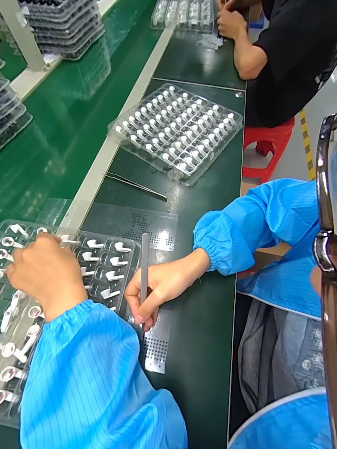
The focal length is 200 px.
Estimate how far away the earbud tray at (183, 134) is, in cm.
50.5
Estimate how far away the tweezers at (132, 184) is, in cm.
43.3
